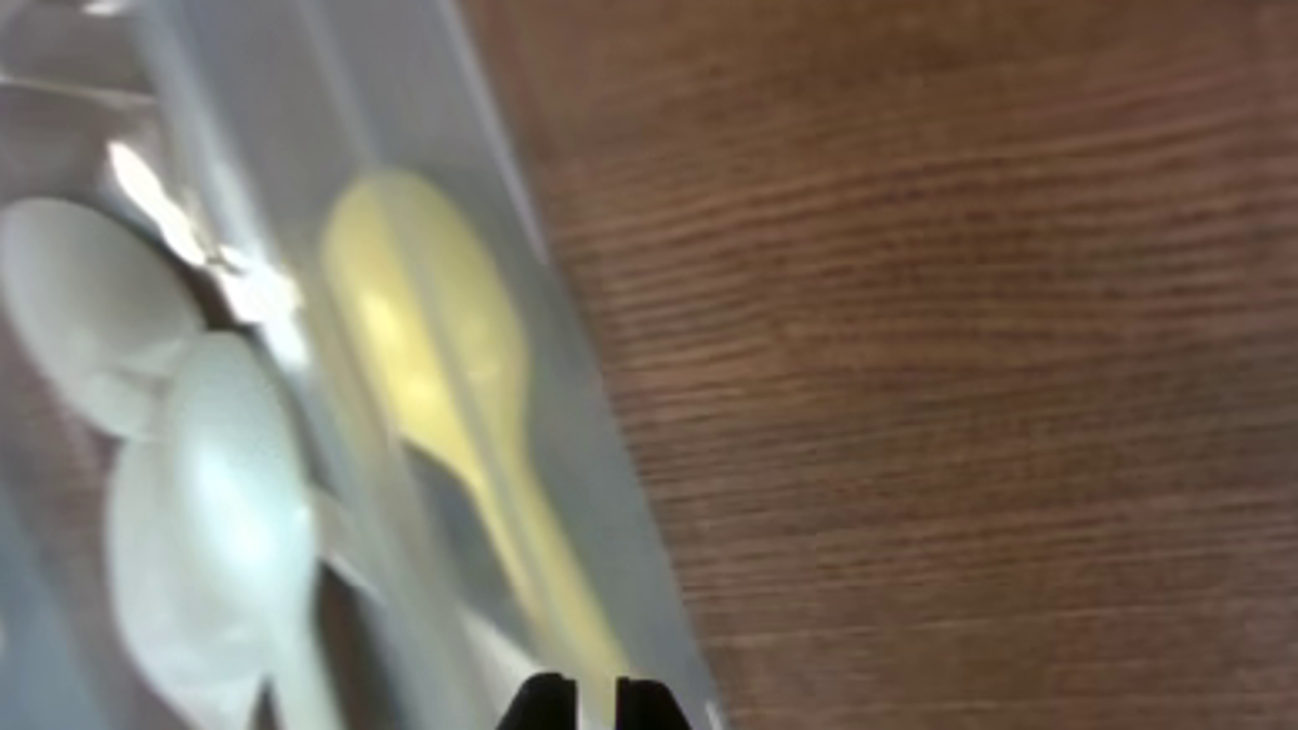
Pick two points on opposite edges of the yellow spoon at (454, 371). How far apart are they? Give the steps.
True span ≈ 10.9 cm
Edge pixels: (367, 176), (606, 707)
Span in pixels = √((606 - 367)² + (707 - 176)²) = 582 px
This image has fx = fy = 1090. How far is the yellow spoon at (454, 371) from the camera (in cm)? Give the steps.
Depth = focal length × true span / span in pixels = 1090 × 10.9 / 582 = 20.4 cm
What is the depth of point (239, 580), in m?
0.21
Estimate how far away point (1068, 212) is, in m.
0.17
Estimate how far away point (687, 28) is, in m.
0.18
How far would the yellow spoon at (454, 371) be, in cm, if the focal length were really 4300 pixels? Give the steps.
Depth = focal length × true span / span in pixels = 4300 × 10.9 / 582 = 80.5 cm
